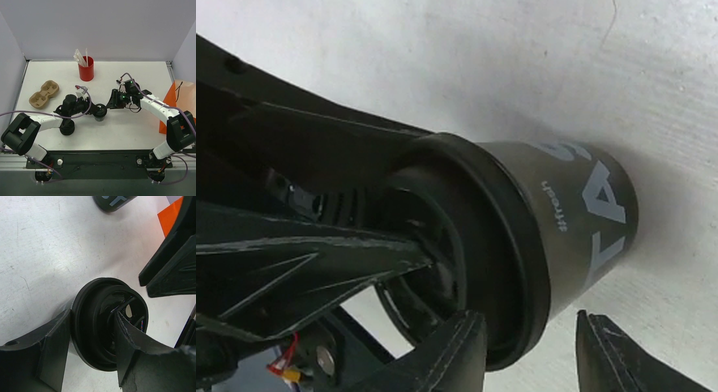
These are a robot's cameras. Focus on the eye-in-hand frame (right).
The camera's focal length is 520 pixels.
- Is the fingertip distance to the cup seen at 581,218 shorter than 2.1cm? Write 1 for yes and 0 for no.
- 0
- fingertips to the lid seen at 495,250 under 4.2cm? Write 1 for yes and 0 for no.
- 1
